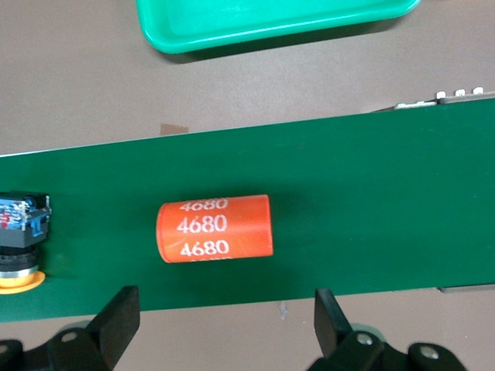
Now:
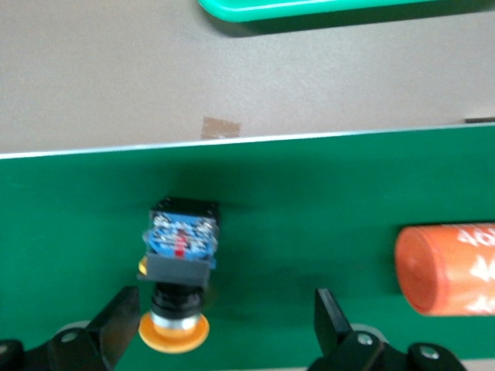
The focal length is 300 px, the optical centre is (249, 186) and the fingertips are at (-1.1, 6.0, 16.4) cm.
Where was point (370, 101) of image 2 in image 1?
[285, 105]
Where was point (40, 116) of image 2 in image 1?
[41, 129]
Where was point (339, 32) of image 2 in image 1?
[257, 55]
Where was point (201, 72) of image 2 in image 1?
[156, 90]
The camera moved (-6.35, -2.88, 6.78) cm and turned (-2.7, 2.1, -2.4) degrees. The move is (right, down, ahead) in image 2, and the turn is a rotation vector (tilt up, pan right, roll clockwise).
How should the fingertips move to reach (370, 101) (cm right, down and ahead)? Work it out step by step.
In image 1: (285, 105)
Lens distortion: small
Corrected for the turn = (285, 105) rotated by (2.7, -2.1, 2.4) degrees = (278, 91)
Shift in x = 278 - 370 = -92 px
Pixels from centre = 278 - 249 = 29 px
Depth = (focal length · move right - pixels from centre · move ahead) / shift = (300 · (-6.35) - 29 · 6.78) / (-92) = (-1905 - 196.62) / (-92) = -2101.62 / (-92) = 22.8 cm
Right of the camera = (x - centre x) · depth / focal length = (370 - 249) · 22.8 / 300 = 9.2 cm
Down from the camera = (y - centre y) · depth / focal length = (101 - 186) · 22.8 / 300 = -6.5 cm
From the fingertips = (right, down, depth) - fingertips = (9.2, -6.5, 22.8) - (-1.1, 6.0, 16.4) = (10.3, -12.5, 6.4) cm
Between the fingers? no
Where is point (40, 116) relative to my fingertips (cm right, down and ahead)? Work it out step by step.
In image 1: (41, 129)
Lens distortion: small, but the parallax is too slight for a reliable depth
Depth ≈ 23.2 cm
Right of the camera ≈ -16.3 cm
Down from the camera ≈ -5.5 cm
From the fingertips = (right, down, depth) - fingertips = (-16.3, -5.5, 23.2) - (-1.1, 6.0, 16.4) = (-15.2, -11.5, 6.8) cm
Between the fingers? no
